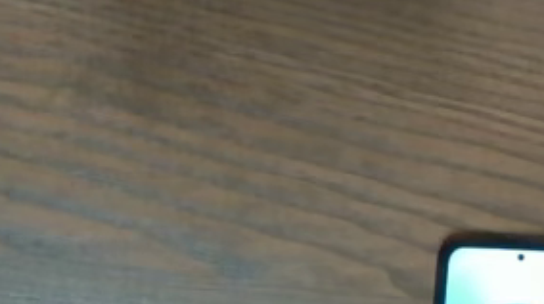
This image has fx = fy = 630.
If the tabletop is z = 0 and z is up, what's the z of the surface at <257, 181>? It's 0 millimetres up.
